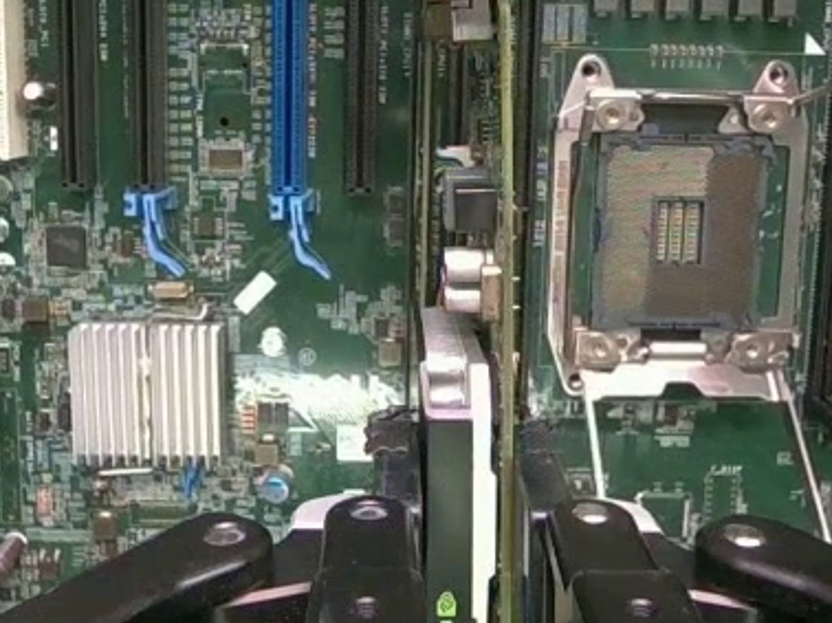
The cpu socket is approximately 7.7 cm in width.
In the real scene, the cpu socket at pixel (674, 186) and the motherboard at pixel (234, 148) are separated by 13.0 cm, point to point.
